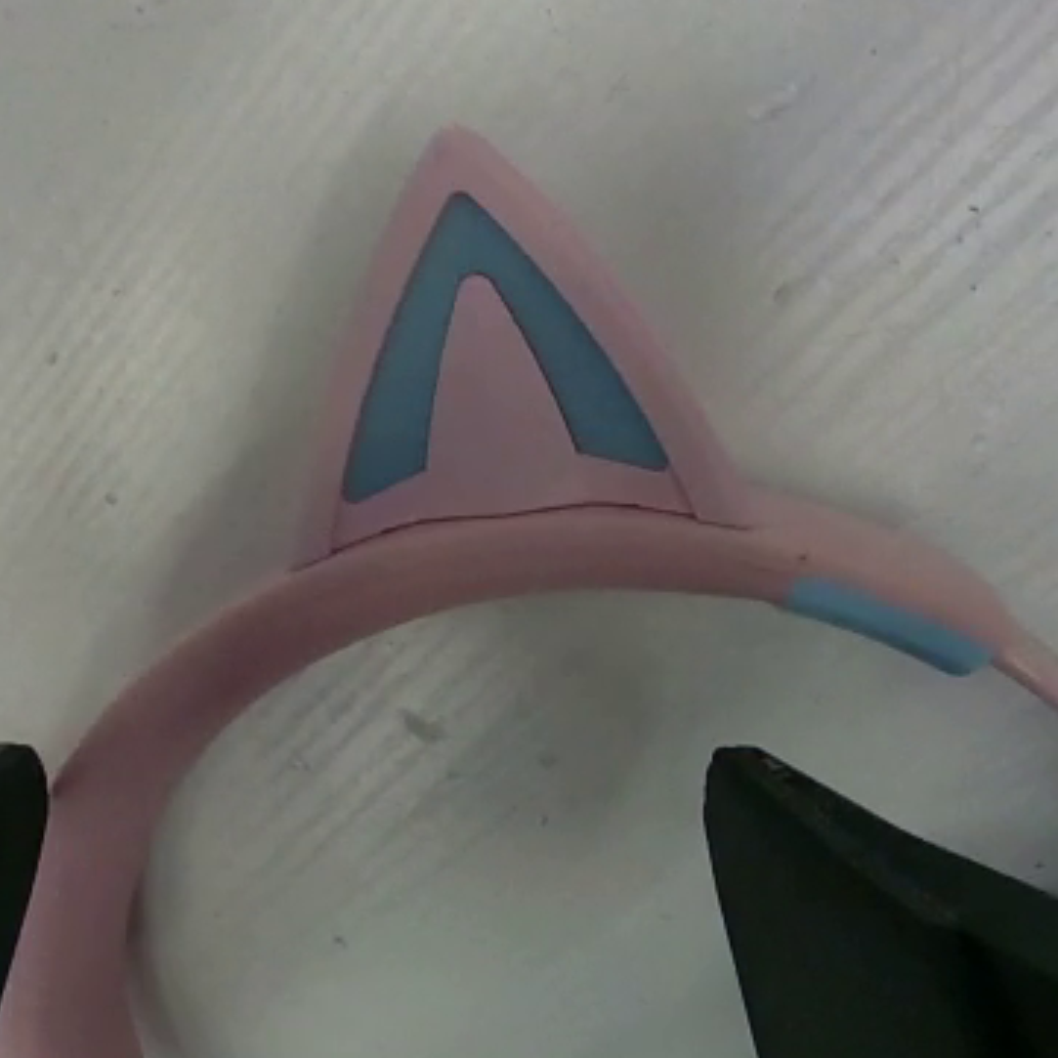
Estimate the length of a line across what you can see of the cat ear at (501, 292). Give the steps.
True size ≈ 4.5 cm
Opposite edges: (489, 147), (521, 512)
Size in pixels = √((521 − 489)² + (512 − 147)²) = 366 px
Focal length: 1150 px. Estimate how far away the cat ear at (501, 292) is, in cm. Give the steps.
Distance from the camera = focal length × true size / size in pixels = 1150 × 4.5 / 366 = 14.1 cm
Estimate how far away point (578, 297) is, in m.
0.131
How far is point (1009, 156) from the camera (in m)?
0.136
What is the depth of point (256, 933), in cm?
19.8
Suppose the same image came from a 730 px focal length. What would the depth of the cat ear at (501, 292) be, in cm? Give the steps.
Distance from the camera = focal length × true size / size in pixels = 730 × 4.5 / 366 = 9.0 cm
